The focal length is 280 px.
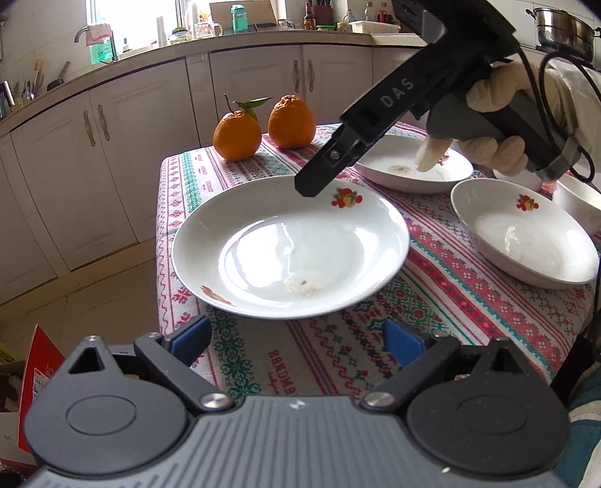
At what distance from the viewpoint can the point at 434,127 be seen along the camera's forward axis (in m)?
0.161

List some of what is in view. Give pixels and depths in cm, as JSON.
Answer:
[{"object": "large white plate", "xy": [289, 248], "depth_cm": 21.8}, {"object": "white bowl", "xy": [526, 237], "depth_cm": 22.3}]

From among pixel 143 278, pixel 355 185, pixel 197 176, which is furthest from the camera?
pixel 143 278

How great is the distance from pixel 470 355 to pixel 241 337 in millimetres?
132

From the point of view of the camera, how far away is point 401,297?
188 millimetres

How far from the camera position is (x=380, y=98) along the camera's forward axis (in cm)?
11.8

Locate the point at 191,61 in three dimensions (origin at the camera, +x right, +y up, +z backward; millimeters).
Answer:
(-376, 677, -771)

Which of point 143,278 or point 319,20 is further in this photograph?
point 319,20

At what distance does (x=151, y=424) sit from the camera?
0.156ft

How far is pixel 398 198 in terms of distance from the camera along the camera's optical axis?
296 millimetres

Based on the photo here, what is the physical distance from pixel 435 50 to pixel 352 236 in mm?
152

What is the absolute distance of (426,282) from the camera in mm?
197

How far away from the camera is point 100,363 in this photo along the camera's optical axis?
0.072m

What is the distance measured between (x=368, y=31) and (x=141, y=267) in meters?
1.498

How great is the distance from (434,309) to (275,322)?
10.9 centimetres

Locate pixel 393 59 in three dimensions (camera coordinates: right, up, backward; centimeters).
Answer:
(41.6, 84.1, -95.5)

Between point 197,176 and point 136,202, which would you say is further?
point 136,202

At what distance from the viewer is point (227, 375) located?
0.148 metres
